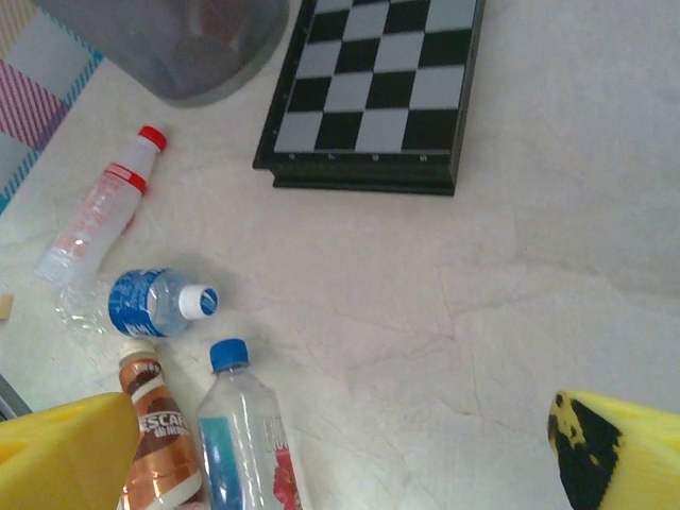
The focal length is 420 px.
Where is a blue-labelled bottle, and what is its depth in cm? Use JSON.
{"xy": [247, 454], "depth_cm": 29.4}
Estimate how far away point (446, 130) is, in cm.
32.7
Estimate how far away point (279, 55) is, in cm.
48.2
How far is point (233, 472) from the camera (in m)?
0.290
